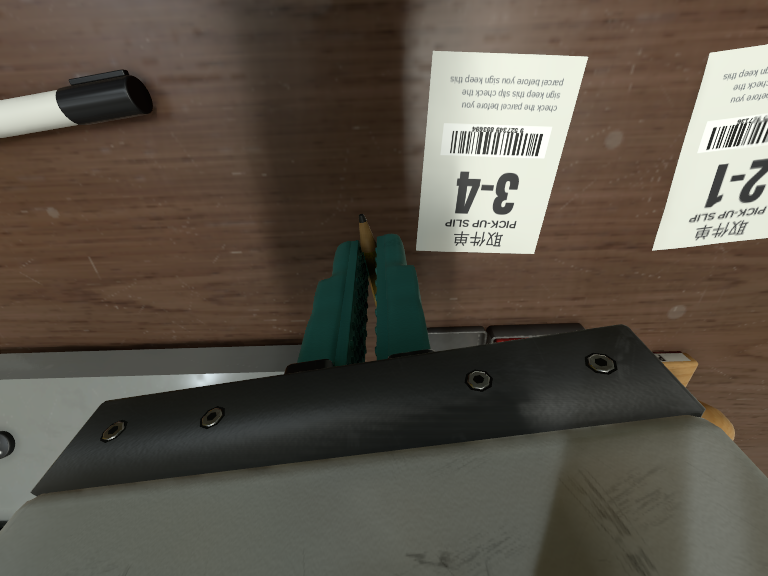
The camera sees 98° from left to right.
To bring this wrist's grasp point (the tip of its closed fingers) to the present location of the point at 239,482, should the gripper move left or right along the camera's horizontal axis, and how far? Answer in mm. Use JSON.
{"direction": "left", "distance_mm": 17}

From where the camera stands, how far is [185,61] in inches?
6.77

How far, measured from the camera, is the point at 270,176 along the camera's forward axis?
0.20 m

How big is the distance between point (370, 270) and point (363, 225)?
21 mm

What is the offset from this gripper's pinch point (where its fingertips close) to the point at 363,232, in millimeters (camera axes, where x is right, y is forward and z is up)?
(-3, -13, 9)

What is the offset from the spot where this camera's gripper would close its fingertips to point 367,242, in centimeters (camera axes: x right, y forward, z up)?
(-0.2, -1.1, 0.5)

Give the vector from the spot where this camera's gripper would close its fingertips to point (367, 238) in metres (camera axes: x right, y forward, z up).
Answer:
(-0.002, -0.012, 0.007)

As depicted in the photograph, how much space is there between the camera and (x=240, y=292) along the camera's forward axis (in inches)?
9.45

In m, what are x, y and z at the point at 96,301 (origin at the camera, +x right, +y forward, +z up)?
(-0.211, 0.244, -0.010)

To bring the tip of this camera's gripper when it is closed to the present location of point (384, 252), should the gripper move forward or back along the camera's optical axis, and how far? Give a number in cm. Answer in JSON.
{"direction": "back", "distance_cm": 2.0}

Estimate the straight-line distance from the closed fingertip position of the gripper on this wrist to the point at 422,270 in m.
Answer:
0.09

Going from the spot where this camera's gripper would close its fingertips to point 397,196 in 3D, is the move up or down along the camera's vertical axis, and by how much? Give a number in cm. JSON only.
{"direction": "up", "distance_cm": 4.3}

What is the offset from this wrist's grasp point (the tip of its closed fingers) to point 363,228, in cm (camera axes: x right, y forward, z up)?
(-0.3, -1.4, 1.1)

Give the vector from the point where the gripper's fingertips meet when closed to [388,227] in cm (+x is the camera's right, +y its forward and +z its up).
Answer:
(0.8, 6.4, 2.5)

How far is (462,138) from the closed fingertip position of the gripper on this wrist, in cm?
9.4

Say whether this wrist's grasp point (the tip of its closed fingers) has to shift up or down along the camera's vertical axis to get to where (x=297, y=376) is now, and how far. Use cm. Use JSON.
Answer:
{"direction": "down", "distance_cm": 3.2}

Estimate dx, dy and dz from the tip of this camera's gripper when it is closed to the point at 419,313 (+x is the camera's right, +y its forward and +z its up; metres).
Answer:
(0.016, -0.055, -0.022)

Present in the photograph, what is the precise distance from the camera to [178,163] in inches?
7.74
